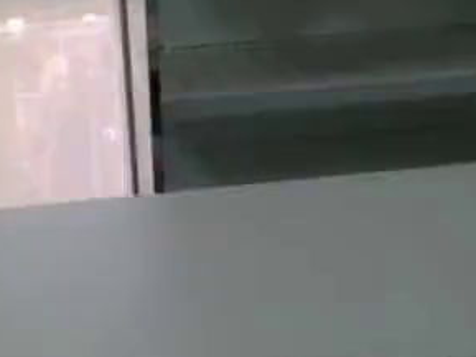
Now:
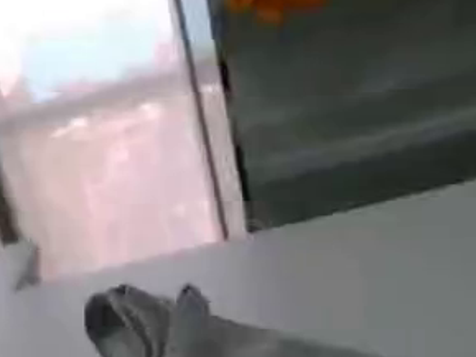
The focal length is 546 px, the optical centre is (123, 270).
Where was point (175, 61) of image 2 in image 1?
out of view
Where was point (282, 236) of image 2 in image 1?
[174, 209]
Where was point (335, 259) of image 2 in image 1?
[244, 268]
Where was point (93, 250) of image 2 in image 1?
out of view
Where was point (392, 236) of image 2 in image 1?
[337, 241]
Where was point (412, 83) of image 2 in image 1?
[370, 28]
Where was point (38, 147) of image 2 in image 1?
out of view
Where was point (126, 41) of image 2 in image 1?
out of view
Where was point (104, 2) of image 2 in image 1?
out of view
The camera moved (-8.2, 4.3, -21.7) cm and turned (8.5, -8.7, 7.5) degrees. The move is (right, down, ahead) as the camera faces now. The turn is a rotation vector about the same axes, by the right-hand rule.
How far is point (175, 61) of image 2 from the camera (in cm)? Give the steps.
In image 1: out of view, so can't triangulate
Depth ≈ 159.3 cm
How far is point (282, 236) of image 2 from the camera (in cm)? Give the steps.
In image 1: (174, 209)
Lens distortion: small
Without the rotation = (174, 209) rotated by (-8.5, 8.7, -7.5) degrees = (255, 278)
Shift in y = 278 - 236 = 42 px
Pixels from centre = 278 - 270 = 8 px
Depth = (focal length · move down - pixels from centre · move ahead) / shift = (546 · 4.3 - 8 · (-21.7)) / 42 = (2347.8 - (-173.6)) / 42 = 2521.4 / 42 = 60.0 cm
